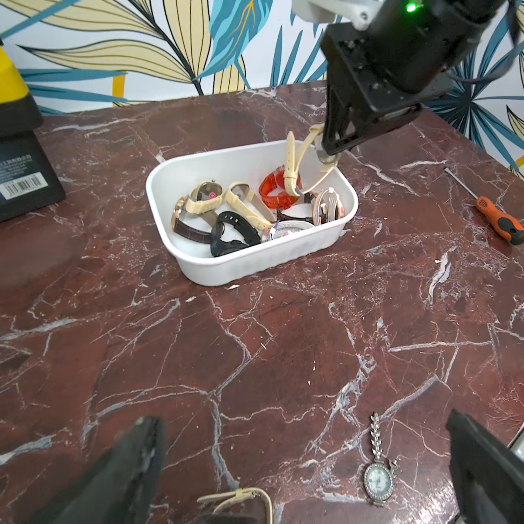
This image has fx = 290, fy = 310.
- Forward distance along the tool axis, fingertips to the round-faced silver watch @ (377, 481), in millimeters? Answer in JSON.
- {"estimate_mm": 89}
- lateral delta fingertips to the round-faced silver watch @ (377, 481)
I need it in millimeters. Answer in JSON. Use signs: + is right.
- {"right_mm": 64}
